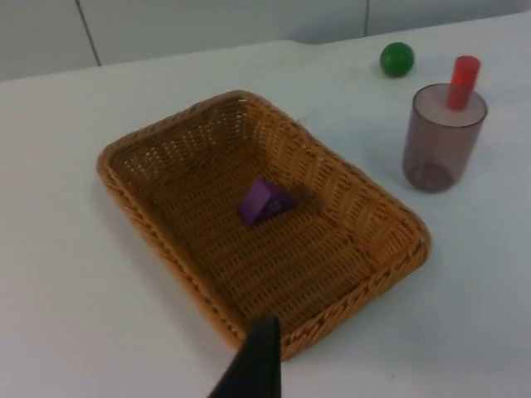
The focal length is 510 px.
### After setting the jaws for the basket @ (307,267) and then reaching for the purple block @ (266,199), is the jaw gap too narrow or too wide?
too wide

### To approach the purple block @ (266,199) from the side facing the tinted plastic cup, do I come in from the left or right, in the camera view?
right

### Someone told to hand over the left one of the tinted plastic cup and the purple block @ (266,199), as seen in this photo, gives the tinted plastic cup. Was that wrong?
yes

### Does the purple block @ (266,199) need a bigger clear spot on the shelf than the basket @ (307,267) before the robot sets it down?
no

